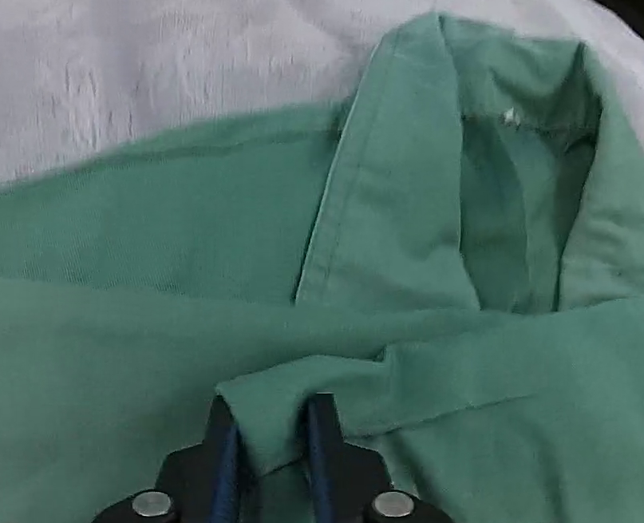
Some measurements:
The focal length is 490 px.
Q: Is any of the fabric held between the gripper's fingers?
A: Yes, a fold of the fabric is held between the gripper's fingers.
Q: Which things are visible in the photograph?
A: The photograph shows a green collared garment, a pale surface beneath it, and the two dark fingers of a gripper.
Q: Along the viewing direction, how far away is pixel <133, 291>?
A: 12.4 cm
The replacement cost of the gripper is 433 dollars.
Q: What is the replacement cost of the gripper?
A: The replacement cost of the gripper is 433 dollars.
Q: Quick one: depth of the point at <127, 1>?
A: 17.6 cm
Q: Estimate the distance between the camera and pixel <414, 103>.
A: 16.8 cm
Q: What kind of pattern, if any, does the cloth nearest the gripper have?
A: Plain, with stitched seams
